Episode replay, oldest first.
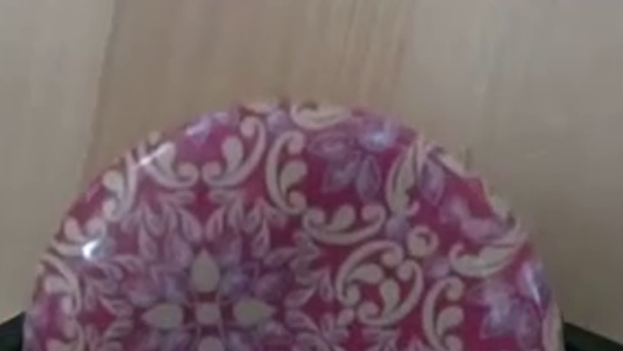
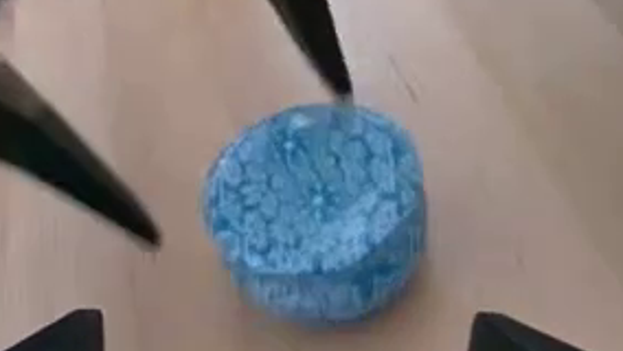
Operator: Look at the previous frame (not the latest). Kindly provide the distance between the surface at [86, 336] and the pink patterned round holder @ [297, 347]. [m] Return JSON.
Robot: {"answer_m": 0.024}
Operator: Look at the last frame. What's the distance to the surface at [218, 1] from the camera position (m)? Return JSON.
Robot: {"answer_m": 0.328}
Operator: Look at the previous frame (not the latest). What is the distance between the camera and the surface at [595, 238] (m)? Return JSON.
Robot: {"answer_m": 0.116}
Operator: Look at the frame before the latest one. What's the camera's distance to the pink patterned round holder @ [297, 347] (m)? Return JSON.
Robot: {"answer_m": 0.079}
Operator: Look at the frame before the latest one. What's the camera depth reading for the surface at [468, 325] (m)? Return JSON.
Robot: {"answer_m": 0.080}
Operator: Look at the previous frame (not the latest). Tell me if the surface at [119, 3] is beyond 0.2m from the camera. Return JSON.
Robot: {"answer": false}
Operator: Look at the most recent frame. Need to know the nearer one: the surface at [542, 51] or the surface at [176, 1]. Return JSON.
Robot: {"answer": "surface at [542, 51]"}
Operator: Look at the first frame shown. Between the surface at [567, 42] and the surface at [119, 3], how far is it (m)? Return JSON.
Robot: {"answer_m": 0.069}
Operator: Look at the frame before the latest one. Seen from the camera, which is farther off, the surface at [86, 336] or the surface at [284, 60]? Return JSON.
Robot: {"answer": "surface at [284, 60]"}
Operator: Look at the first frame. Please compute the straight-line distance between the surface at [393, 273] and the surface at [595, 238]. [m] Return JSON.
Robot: {"answer_m": 0.050}
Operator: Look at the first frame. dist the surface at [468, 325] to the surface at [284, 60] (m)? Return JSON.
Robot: {"answer_m": 0.053}
